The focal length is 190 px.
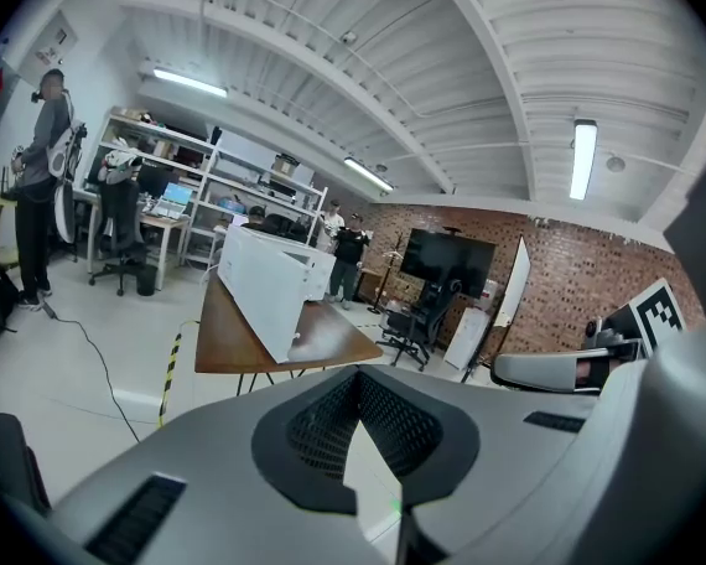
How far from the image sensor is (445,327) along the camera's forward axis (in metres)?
2.882

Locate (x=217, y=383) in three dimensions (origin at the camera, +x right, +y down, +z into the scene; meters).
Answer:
(-0.869, 0.660, 0.988)

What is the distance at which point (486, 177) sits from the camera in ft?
7.861

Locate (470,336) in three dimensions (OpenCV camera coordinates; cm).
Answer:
(161.3, 77.3, 229.8)

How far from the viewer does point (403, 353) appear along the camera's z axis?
2316mm

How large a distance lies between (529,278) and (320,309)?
2922 mm

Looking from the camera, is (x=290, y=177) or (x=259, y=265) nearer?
(x=259, y=265)

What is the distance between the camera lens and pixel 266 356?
0.442 meters

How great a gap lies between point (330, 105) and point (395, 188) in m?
2.704

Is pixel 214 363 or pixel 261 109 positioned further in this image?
pixel 261 109

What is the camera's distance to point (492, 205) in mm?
2538

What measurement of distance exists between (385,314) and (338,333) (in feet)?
7.950

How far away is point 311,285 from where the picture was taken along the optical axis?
0.906m

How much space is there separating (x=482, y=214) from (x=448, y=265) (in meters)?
1.369

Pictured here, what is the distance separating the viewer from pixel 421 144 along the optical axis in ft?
7.544

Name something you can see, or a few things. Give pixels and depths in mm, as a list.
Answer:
- microwave door (264, 297): 482 mm

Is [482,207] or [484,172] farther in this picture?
[482,207]

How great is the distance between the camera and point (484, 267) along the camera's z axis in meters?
1.964
